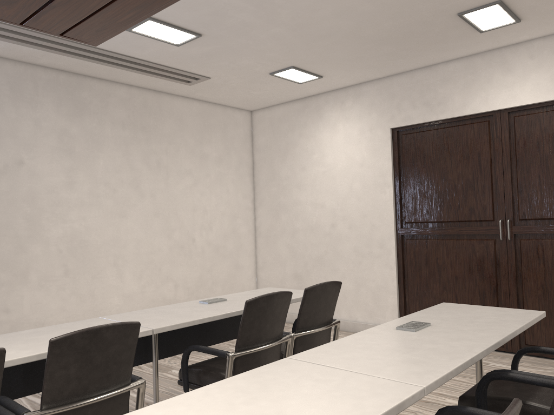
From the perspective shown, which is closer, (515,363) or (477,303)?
(515,363)

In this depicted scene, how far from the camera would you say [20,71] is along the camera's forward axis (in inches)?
179

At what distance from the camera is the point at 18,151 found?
4.49 meters

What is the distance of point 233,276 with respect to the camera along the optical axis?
6446 mm

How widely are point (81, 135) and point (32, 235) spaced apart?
113cm

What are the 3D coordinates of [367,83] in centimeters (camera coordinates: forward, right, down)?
(558, 105, -145)

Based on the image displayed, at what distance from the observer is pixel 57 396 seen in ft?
5.97

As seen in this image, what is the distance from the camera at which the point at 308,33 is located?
4105 millimetres

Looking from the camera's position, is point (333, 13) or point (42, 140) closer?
point (333, 13)

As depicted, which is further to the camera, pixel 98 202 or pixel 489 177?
pixel 98 202

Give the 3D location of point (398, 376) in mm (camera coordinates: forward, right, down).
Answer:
(1618, 410, 570)

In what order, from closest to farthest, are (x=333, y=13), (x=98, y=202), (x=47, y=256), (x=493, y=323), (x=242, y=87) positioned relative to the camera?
(x=493, y=323) < (x=333, y=13) < (x=47, y=256) < (x=98, y=202) < (x=242, y=87)

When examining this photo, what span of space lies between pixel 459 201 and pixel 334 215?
1528 millimetres

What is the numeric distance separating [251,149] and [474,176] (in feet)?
10.2

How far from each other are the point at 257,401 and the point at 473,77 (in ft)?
14.2

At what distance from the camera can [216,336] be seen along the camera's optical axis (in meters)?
3.54

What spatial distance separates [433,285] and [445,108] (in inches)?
73.0

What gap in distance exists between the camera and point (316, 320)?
3023 mm

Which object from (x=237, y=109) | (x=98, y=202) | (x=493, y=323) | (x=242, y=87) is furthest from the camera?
(x=237, y=109)

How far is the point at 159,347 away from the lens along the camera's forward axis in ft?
10.4

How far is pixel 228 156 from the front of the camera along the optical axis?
6.47 metres

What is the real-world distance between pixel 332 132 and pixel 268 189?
1273 mm

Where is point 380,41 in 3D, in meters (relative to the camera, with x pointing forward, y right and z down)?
(4.33, 0.93, -1.50)
